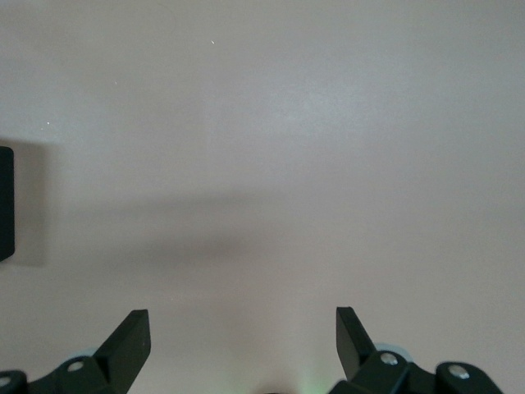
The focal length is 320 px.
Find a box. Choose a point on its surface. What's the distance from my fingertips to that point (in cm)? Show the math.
Where the fingertips would meet: pixel (243, 313), depth ≈ 16.4 cm
Box: pixel (6, 204), depth ≈ 60.9 cm
Forward = object depth - fingertip depth = 60.9 - 16.4 = 44.5 cm
Right of the fingertips ≈ -49.0 cm
Down from the fingertips ≈ -4.7 cm
Total distance = √(forward² + right² + down²) = √(44.5² + (-49.0)² + (-4.7)²) = 66.4 cm
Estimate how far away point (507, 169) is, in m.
0.62
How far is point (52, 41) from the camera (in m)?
0.59
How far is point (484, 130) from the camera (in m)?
0.60
